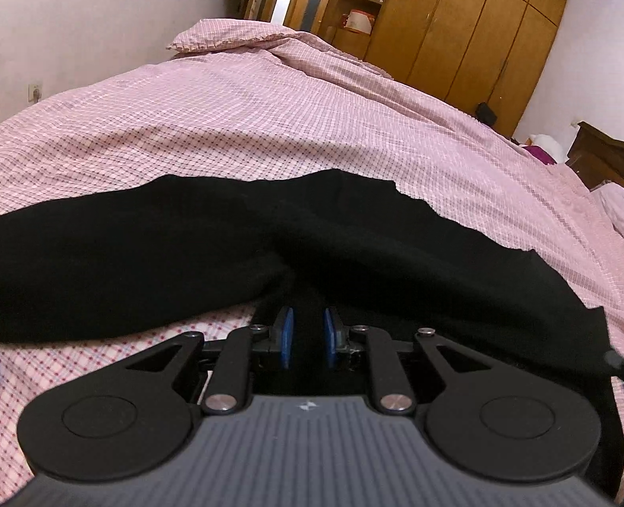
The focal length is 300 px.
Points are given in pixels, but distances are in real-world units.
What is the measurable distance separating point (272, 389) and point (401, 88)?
970 mm

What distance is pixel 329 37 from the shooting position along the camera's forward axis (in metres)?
2.398

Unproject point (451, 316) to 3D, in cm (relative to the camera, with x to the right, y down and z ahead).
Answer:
(10.3, 4.7, 20.1)

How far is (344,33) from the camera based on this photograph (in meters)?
2.247

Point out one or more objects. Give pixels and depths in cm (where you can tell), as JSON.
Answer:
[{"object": "pink checked bedcover", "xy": [270, 115], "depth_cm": 40.8}, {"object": "white wall", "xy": [72, 43]}, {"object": "pillow", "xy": [230, 35], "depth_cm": 71.3}, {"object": "dark wooden headboard", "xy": [604, 154]}, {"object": "black garment", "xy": [270, 242], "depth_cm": 20.0}]

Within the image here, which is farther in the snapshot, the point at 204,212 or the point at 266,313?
the point at 204,212

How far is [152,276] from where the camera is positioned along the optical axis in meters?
0.156

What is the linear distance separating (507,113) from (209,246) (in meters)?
3.267

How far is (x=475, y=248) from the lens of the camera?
314mm

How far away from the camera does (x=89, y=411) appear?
0.046 m

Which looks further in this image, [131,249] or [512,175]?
[512,175]

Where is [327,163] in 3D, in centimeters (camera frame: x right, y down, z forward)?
(1.9, -10.6, 34.2)

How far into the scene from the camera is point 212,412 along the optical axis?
0.057m

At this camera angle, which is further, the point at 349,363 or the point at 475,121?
the point at 475,121

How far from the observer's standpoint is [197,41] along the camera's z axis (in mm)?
675

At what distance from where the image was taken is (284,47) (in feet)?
2.534

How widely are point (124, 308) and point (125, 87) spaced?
45.3 centimetres

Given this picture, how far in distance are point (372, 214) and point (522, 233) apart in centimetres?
30.8
